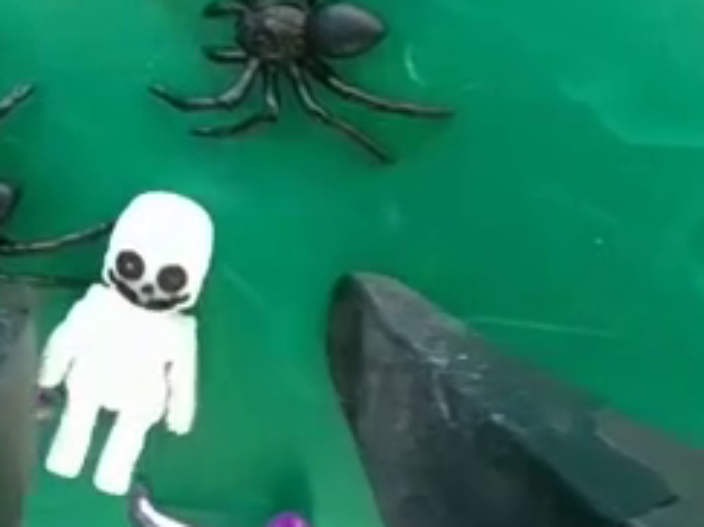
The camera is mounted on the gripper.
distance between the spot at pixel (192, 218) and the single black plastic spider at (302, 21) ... 25mm
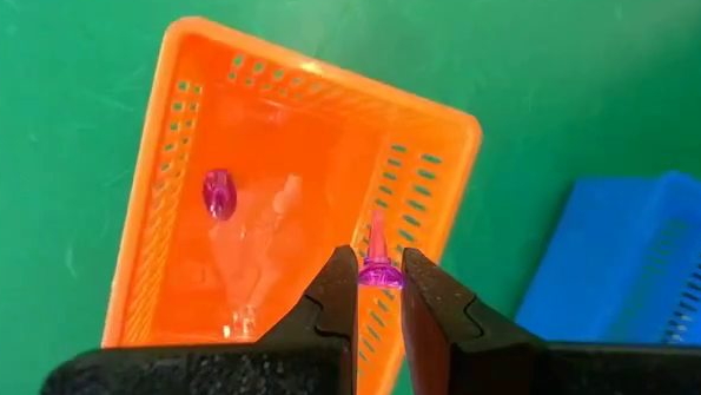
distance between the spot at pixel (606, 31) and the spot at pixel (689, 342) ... 197mm
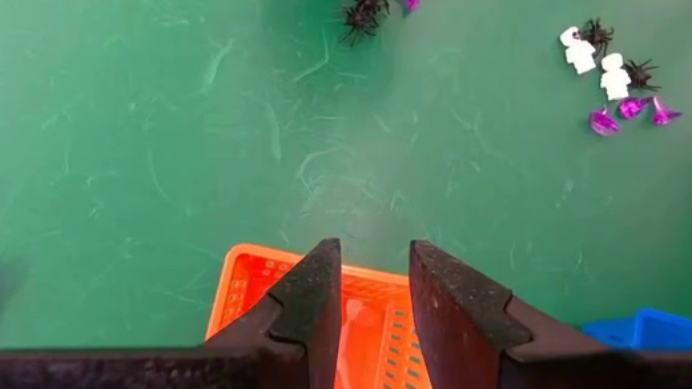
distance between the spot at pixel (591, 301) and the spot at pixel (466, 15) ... 223mm
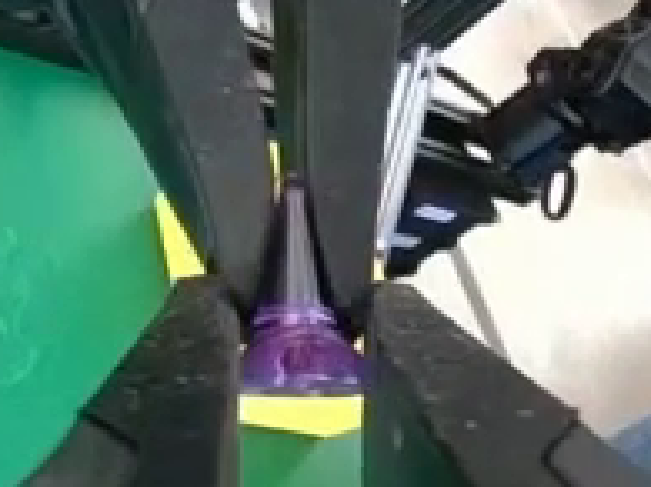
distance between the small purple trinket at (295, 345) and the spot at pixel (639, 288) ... 3519mm
